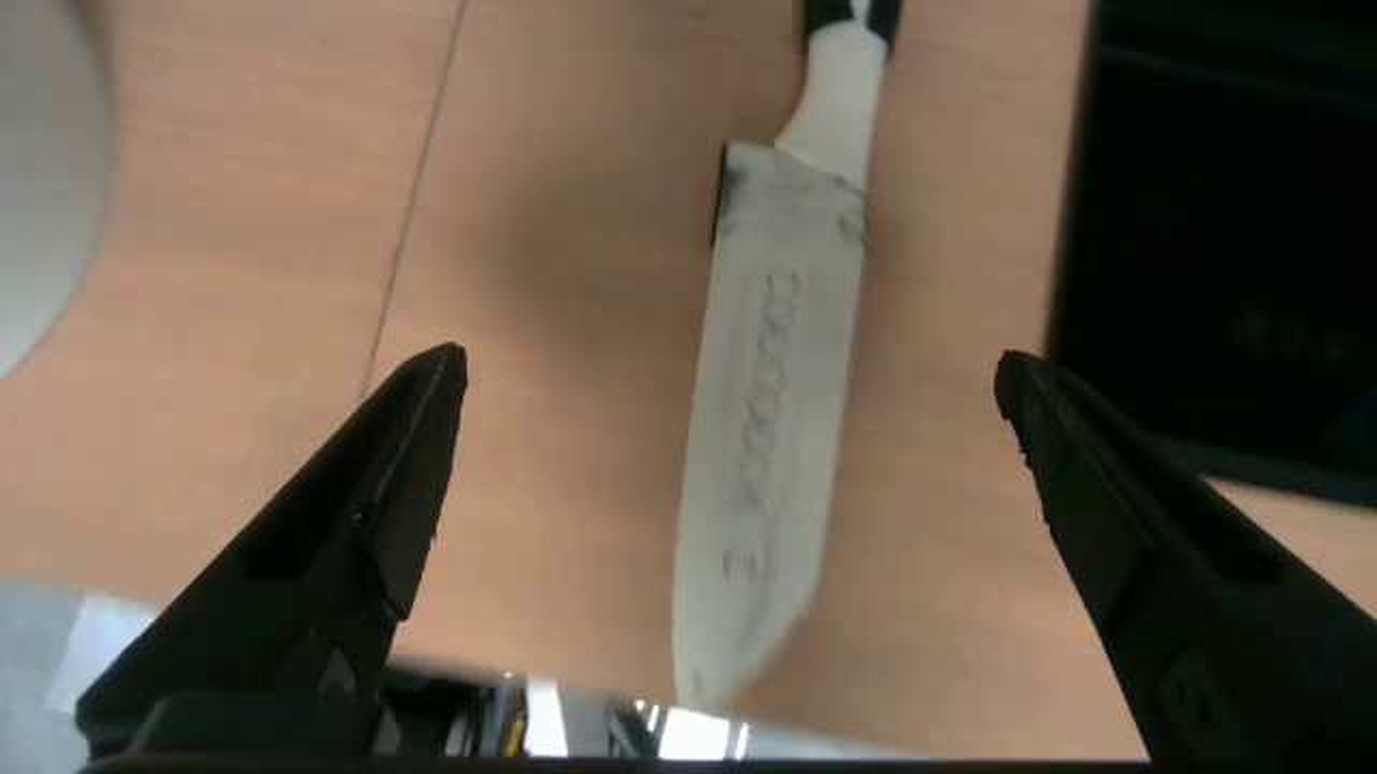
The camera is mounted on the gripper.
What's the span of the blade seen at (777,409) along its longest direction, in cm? ~15 cm
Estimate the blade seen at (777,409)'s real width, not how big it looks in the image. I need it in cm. ~4 cm
